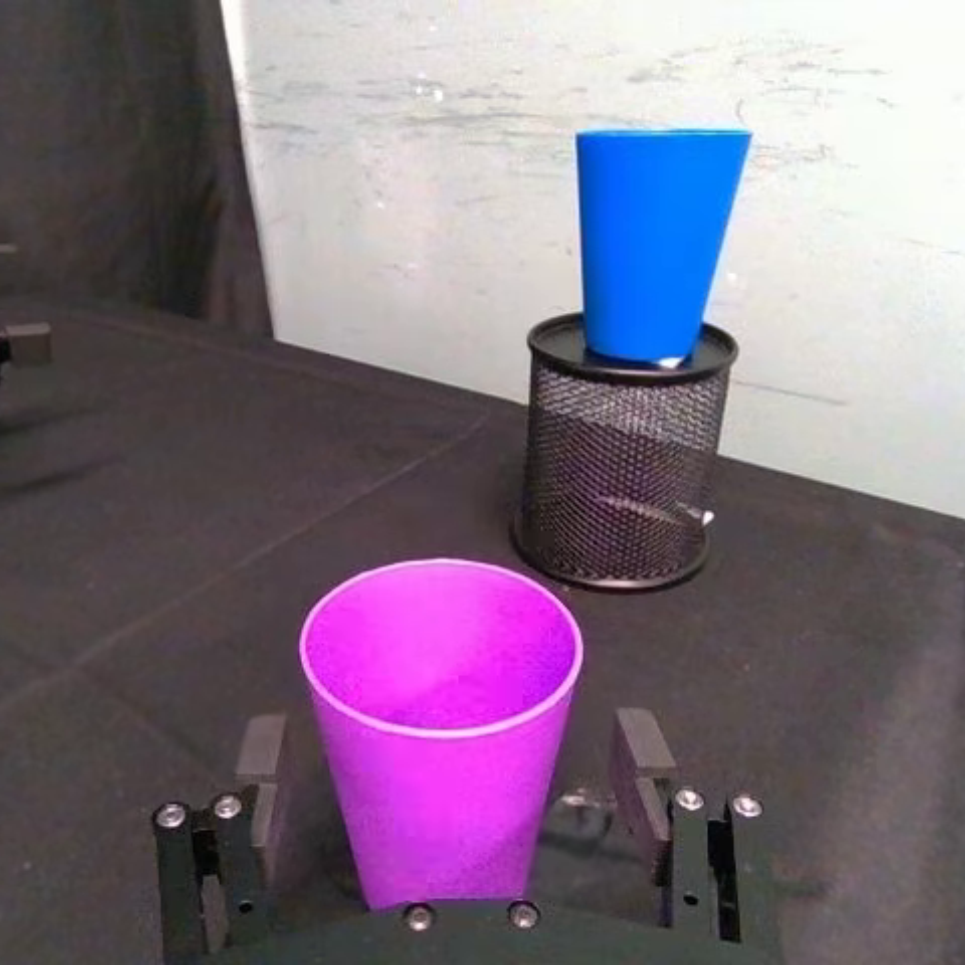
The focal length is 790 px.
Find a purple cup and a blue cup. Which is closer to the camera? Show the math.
Purple cup: at (441, 664), depth ≈ 22.0 cm
Blue cup: at (656, 189), depth ≈ 27.5 cm
Depths: 22.0 < 27.5
Answer: purple cup
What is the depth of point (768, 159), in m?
0.62
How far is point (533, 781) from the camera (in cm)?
16.9
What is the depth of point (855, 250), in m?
0.60
